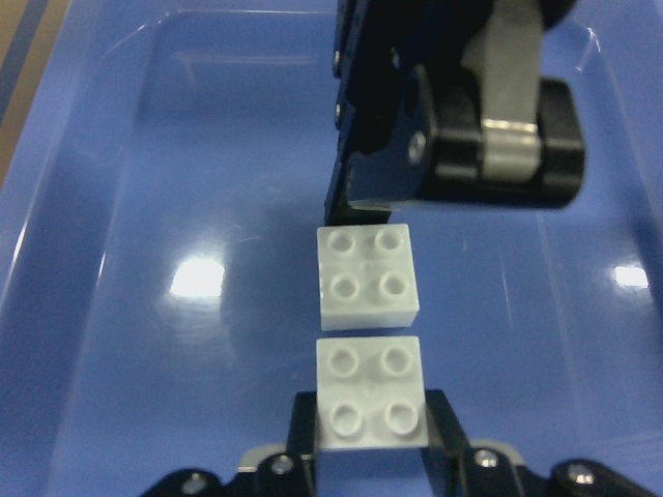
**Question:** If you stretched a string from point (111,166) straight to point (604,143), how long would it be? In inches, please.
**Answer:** 8.2in.

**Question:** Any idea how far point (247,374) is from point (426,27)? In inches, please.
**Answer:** 4.9in.

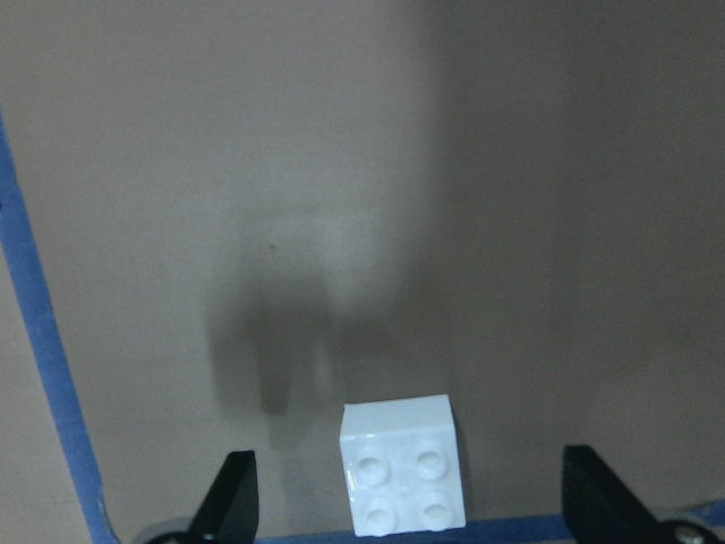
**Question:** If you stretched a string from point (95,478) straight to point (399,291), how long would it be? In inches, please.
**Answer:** 4.7in.

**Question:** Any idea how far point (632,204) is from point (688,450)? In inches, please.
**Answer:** 3.2in.

